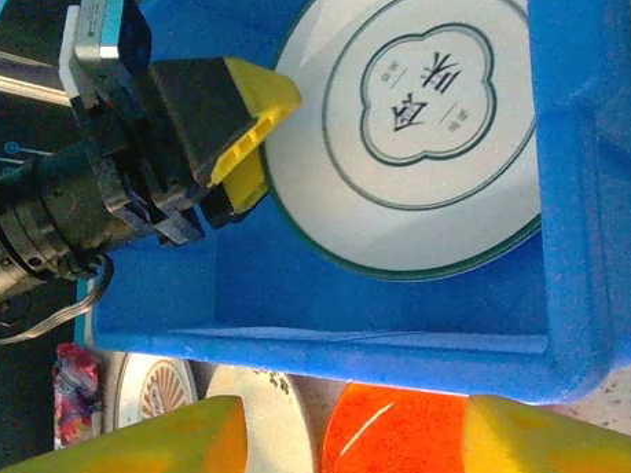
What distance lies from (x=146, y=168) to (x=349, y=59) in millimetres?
123

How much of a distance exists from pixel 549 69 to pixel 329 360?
119 mm

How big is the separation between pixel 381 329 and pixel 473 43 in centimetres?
15.8

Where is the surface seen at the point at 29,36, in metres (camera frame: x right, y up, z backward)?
(-0.361, 0.253, -0.690)

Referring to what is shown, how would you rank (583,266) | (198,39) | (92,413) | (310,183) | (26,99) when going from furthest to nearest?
(26,99)
(92,413)
(198,39)
(310,183)
(583,266)

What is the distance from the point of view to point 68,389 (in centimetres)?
61.7

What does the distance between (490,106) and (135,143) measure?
0.524 feet

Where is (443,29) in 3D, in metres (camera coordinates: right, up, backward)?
(0.062, 0.101, -0.256)

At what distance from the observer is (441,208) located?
0.804 ft

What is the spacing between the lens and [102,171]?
0.763ft

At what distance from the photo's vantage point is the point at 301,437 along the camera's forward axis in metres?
0.35

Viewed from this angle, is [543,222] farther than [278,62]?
No

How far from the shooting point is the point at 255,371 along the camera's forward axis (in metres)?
0.39

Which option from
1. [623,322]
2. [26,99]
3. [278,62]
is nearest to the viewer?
[623,322]

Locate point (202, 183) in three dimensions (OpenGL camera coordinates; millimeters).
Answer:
(-52, 24, -250)

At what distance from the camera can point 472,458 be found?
0.09m

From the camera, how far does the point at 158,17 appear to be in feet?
1.25

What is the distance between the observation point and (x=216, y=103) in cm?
24.7

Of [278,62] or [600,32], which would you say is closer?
[600,32]

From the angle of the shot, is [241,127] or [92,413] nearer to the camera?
[241,127]

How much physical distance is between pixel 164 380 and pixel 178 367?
0.03 m

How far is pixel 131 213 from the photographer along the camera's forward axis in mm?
239
